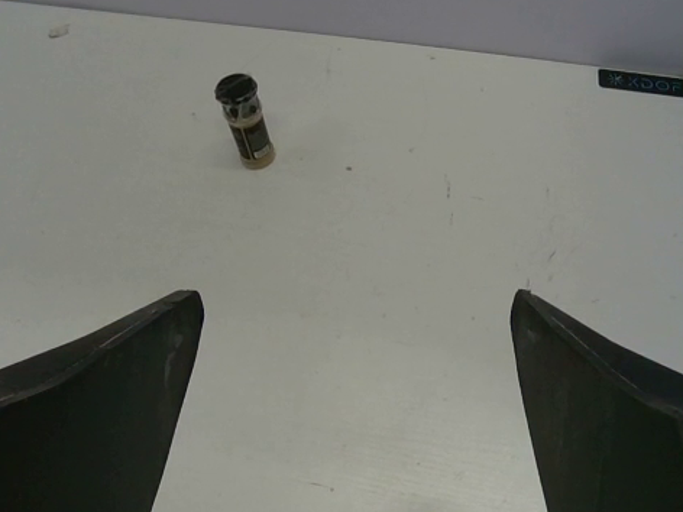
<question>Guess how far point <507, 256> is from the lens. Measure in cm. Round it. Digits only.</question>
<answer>56</answer>
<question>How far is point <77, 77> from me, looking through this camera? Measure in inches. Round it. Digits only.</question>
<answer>29</answer>
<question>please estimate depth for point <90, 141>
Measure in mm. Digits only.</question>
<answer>673</answer>
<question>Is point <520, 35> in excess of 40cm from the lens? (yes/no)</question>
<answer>yes</answer>
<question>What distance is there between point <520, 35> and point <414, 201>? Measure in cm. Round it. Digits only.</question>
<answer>27</answer>
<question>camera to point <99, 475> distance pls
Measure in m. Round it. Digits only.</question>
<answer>0.10</answer>
